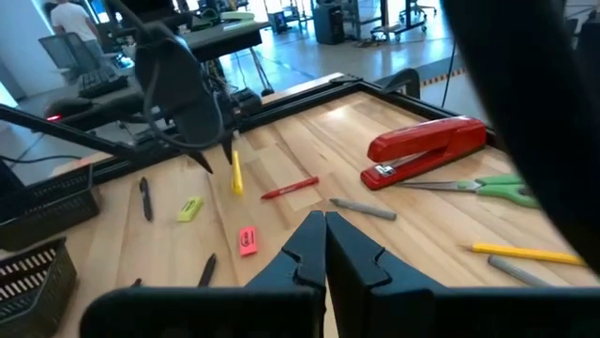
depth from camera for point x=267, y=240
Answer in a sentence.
The estimated depth of point x=267, y=240 from the camera is 36.7 cm.
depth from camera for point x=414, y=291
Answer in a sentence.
The estimated depth of point x=414, y=291 from the camera is 4.4 cm.
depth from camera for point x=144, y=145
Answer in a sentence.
The estimated depth of point x=144, y=145 from the camera is 61.7 cm.
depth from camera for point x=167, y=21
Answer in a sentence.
The estimated depth of point x=167, y=21 from the camera is 32.0 cm.
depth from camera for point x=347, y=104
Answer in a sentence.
The estimated depth of point x=347, y=104 from the camera is 66.1 cm.
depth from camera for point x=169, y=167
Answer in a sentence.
The estimated depth of point x=169, y=167 from the camera is 58.8 cm.
